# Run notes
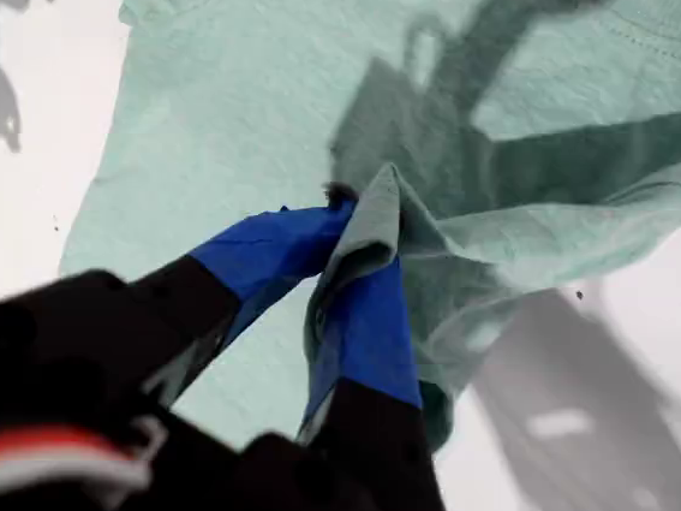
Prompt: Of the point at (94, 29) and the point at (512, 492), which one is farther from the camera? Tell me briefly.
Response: My answer is the point at (94, 29).

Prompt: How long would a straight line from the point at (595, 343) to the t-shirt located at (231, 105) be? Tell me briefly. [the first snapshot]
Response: roughly 7.3 inches

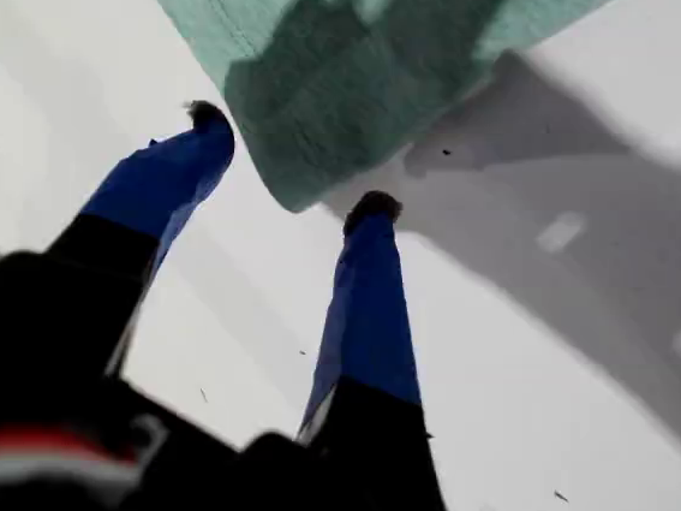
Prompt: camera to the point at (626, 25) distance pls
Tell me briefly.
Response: Close to 3.8 inches.

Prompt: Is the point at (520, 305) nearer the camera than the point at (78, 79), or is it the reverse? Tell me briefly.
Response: The point at (520, 305), by the look of it.

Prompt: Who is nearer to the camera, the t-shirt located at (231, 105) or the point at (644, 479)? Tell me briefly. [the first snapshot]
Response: Going with the point at (644, 479).

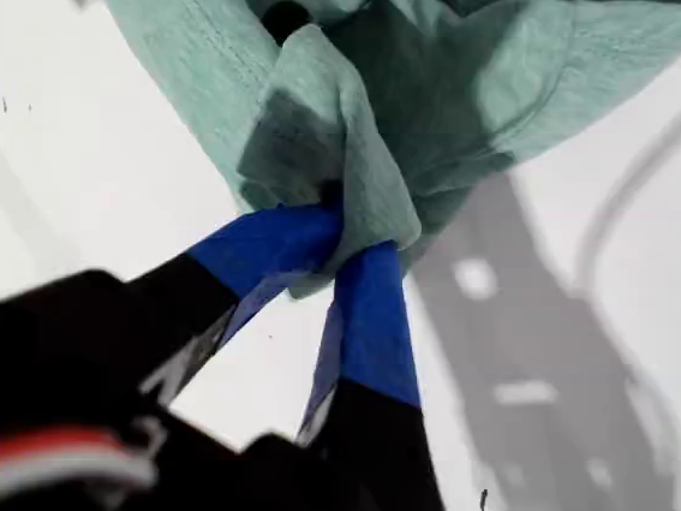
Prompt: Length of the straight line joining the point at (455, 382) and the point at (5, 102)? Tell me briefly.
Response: Estimated: 10.2 inches.

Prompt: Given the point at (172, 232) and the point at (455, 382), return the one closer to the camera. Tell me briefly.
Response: The point at (455, 382) is in front.

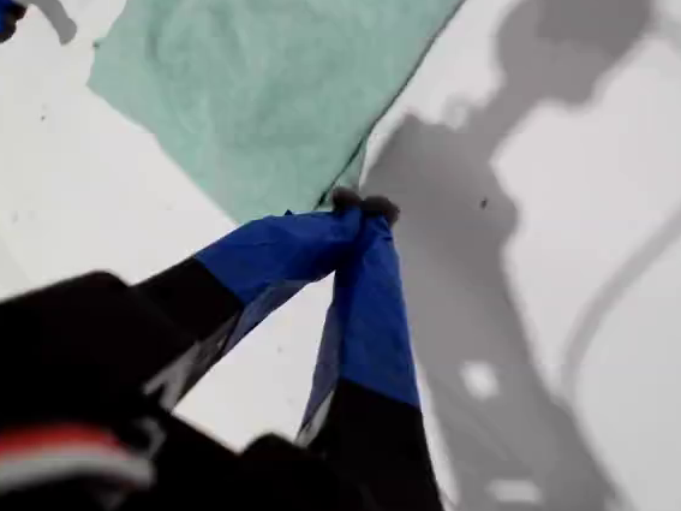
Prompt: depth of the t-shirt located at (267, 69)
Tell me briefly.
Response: 11.6 inches, roughly.

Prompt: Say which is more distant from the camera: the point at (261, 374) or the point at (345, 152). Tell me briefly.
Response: Farther: the point at (261, 374)

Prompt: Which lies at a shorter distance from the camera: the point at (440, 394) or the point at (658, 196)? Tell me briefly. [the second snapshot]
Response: The point at (658, 196) is in front.

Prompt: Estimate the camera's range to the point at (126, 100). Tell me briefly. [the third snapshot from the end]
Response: 7.0 inches, roughly.

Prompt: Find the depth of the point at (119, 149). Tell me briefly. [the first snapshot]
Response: Depth: 12.8 inches.

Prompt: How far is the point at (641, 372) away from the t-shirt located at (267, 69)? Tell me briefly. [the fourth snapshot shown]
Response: Estimated: 8.6 inches.

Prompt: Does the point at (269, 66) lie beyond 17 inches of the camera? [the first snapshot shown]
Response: nope

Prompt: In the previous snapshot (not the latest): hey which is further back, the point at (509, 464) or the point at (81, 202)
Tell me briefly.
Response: The point at (81, 202), I'd say.

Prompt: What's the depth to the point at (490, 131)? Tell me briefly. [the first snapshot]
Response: It's about 8.1 inches away.

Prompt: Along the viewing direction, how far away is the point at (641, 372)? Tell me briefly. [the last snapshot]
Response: Its depth is about 9.3 inches.

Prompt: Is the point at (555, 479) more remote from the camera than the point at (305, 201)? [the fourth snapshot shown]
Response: nope

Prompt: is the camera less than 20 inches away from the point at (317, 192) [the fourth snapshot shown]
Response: yep

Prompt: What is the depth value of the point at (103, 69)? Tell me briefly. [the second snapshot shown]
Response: Approximately 6.9 inches.

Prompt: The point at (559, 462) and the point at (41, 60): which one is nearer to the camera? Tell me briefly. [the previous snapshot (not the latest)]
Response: That would be the point at (559, 462).

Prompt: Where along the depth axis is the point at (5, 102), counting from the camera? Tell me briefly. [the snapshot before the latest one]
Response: About 11.8 inches.

